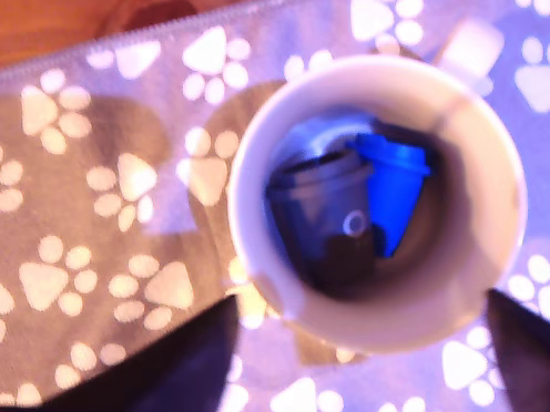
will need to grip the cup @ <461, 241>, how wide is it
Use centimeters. 8.0 centimeters
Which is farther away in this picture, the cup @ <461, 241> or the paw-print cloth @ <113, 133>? the paw-print cloth
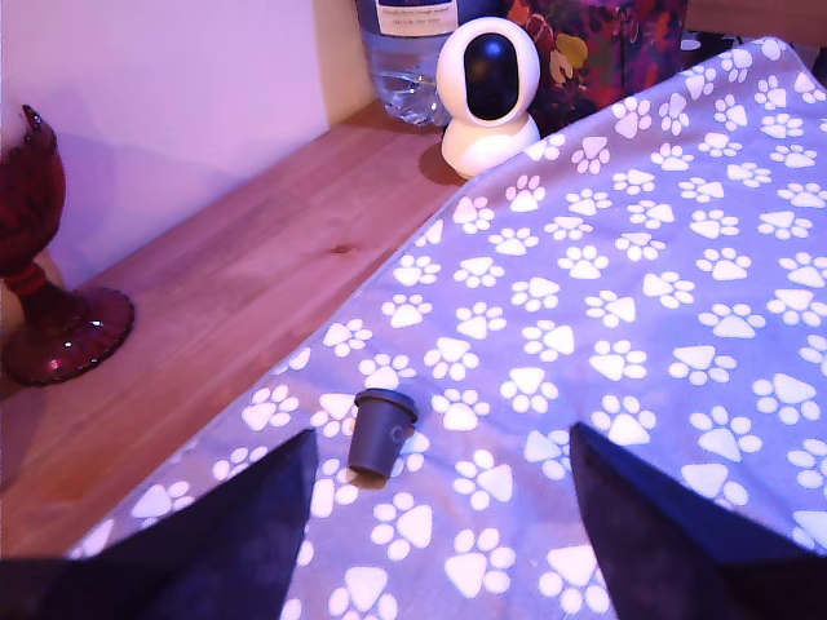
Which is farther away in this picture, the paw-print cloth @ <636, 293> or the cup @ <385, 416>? the paw-print cloth
